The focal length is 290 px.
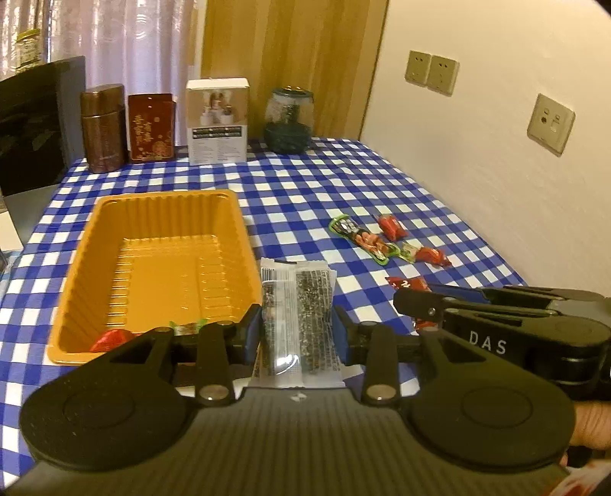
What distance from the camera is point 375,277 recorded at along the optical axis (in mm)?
401

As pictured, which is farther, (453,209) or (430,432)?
(453,209)

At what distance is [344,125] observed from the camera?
84.7 centimetres

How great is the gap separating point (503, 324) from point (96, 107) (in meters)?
0.718

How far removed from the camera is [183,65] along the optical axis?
3.951 ft

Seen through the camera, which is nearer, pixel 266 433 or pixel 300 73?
pixel 266 433

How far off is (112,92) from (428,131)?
75.7 centimetres

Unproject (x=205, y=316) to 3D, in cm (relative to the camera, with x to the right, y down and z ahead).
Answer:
(-10.7, 8.8, 31.3)

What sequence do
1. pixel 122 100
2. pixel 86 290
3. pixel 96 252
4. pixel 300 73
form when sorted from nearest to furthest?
pixel 86 290
pixel 96 252
pixel 122 100
pixel 300 73

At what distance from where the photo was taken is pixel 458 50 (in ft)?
1.528

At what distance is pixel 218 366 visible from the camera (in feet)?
0.234

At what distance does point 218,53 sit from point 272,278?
0.665 m

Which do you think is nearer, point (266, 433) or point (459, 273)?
point (266, 433)

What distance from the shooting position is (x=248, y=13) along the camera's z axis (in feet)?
1.737

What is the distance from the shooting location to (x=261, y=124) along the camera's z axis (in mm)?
750

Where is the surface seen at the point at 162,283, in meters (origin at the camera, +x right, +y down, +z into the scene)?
(-0.175, 0.054, 0.340)

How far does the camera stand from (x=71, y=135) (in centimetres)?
64.0

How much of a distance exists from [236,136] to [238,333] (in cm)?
58.1

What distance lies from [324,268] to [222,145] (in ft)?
1.725

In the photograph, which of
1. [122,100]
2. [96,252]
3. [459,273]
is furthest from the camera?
[122,100]

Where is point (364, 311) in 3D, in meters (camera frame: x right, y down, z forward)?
(0.086, 0.089, 0.347)

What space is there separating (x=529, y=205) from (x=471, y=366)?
1.759 feet

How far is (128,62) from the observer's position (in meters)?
1.073
